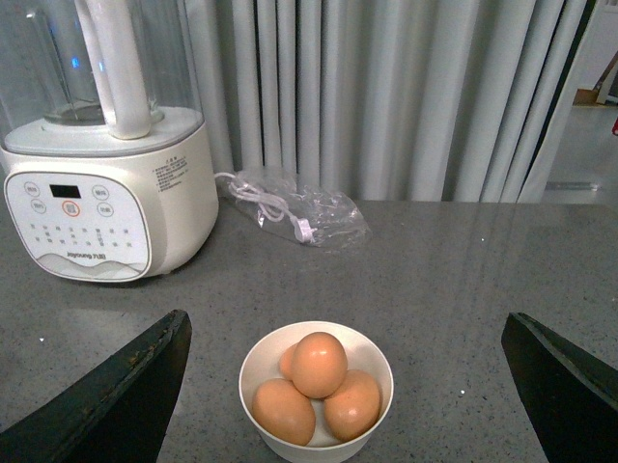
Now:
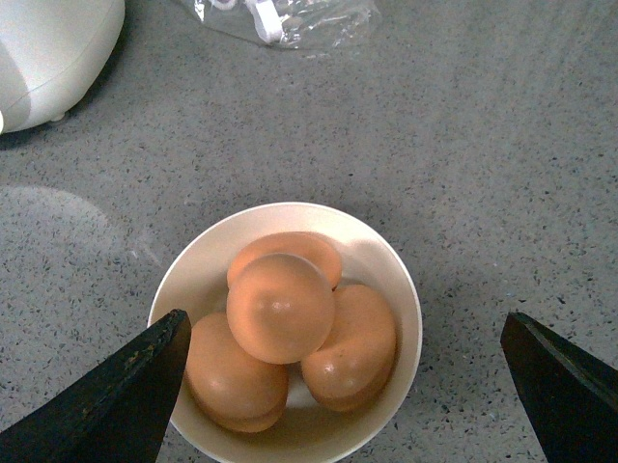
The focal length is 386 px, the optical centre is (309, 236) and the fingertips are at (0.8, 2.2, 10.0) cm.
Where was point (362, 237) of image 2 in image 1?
[360, 343]
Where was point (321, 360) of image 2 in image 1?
[336, 400]
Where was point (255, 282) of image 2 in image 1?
[307, 346]
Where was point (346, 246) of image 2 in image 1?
[350, 351]
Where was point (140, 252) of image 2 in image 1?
[217, 353]
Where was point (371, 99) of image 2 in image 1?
[366, 278]
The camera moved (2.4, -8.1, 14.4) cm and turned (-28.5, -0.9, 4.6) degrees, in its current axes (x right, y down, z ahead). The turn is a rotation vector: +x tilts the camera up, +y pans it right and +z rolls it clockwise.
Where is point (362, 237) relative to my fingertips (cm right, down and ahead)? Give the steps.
Same point in image 1: (360, 343)
Lens distortion: small
Corrected for the turn = (360, 343) rotated by (28.5, 0.9, -4.6) degrees = (366, 142)
Disparity in y = 142 - 237 = -95 px
Pixels from centre = 142 - 236 = -94 px
Depth = (focal length * move down - pixels from centre * move ahead) / disparity = (386 * (-8.1) - (-94) * 14.4) / (-95) = (-3126.6 - (-1353.6)) / (-95) = -1773 / (-95) = 18.7 cm
Right of the camera = (x - centre x) * depth / focal length = (362 - 309) * 18.7 / 386 = 2.6 cm
Down from the camera = (y - centre y) * depth / focal length = (237 - 236) * 18.7 / 386 = 0.0 cm
From the fingertips = (right, down, depth) - fingertips = (2.6, 0.0, 18.7) - (0.8, 2.2, 10.0) = (1.8, -2.2, 8.7) cm
Would the fingertips close on that exact spot? no
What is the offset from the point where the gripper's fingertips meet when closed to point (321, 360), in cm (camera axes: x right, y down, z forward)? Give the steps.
Same point in image 1: (336, 400)
Lens distortion: small
Corrected for the turn = (336, 400) rotated by (28.5, 0.9, -4.6) degrees = (345, 197)
Disparity in y = 197 - 360 = -163 px
Pixels from centre = 197 - 236 = -39 px
Depth = (focal length * move down - pixels from centre * move ahead) / disparity = (386 * (-8.1) - (-39) * 14.4) / (-163) = (-3126.6 - (-561.6)) / (-163) = -2565 / (-163) = 15.7 cm
Right of the camera = (x - centre x) * depth / focal length = (321 - 309) * 15.7 / 386 = 0.5 cm
Down from the camera = (y - centre y) * depth / focal length = (360 - 236) * 15.7 / 386 = 5.0 cm
From the fingertips = (right, down, depth) - fingertips = (0.5, 5.0, 15.7) - (0.8, 2.2, 10.0) = (-0.3, 2.8, 5.7) cm
Would the fingertips close on that exact spot? no
